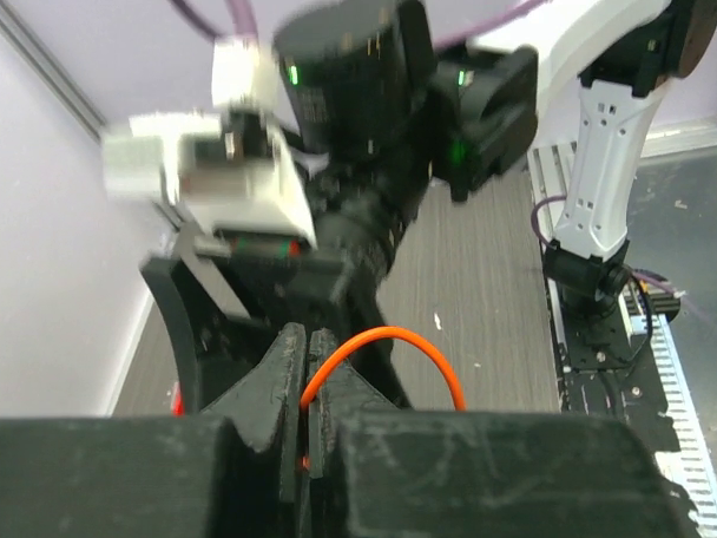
What's the depth to pixel (13,341)? -> 70.8cm.
Identify whichever of pixel (46,397) and pixel (173,237) lies farther from the camera. -> Pixel (173,237).
Please report the distance between the lens and pixel (538,350). -> 70.2cm.
How far does pixel (202,171) lie from the point of view of this shot? -> 16.5cm.
How far into the scene is pixel (206,514), counting from the camera? -> 3.4cm.
Compute the depth of pixel (276,398) in camera coordinates. -> 8.8cm.
How far do you reckon pixel (13,341) is from pixel (206,514)? -> 84.4cm.
